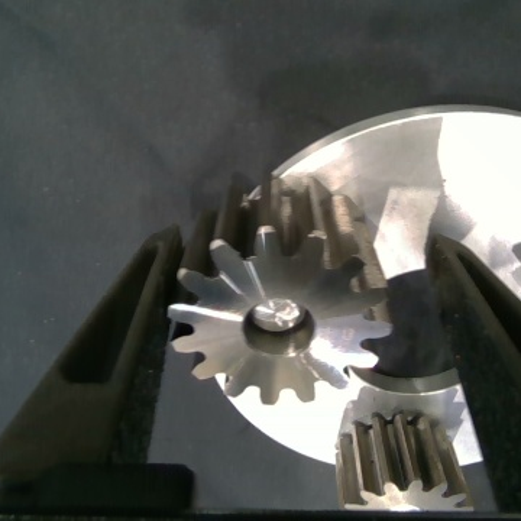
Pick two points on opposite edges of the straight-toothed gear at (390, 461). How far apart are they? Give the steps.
Real span ≈ 3.9 cm
Endpoints: (337, 461), (456, 461)
Span in pixels = 456 - 337 = 119 px
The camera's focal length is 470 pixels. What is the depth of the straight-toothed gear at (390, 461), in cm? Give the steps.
Depth = focal length * real span / span in pixels = 470 * 3.9 / 119 = 15.4 cm
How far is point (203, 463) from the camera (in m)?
0.192
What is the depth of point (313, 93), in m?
0.114
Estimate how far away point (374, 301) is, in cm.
9.8
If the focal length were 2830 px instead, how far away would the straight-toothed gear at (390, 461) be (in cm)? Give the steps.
Depth = focal length * real span / span in pixels = 2830 * 3.9 / 119 = 92.7 cm
